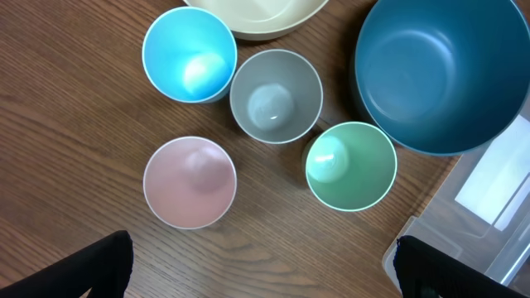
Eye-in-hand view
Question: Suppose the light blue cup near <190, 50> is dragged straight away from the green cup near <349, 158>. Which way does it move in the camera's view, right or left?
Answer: left

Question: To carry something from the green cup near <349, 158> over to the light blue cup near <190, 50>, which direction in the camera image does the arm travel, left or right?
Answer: left

